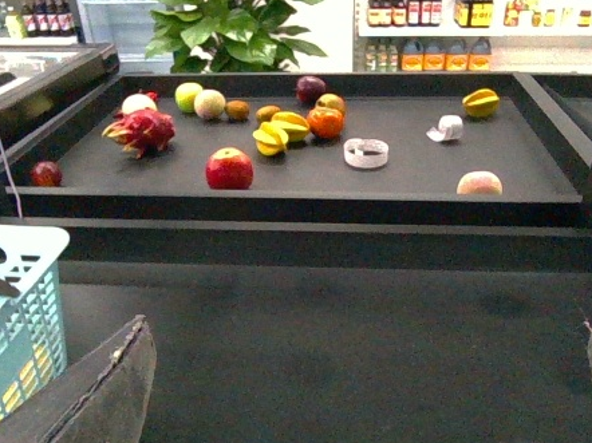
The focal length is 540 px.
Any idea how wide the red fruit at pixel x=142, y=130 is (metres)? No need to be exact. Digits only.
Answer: 0.1
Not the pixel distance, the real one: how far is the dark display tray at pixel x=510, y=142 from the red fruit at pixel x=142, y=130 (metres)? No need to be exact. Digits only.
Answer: 0.8
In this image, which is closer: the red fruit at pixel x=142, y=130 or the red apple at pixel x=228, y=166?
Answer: red apple
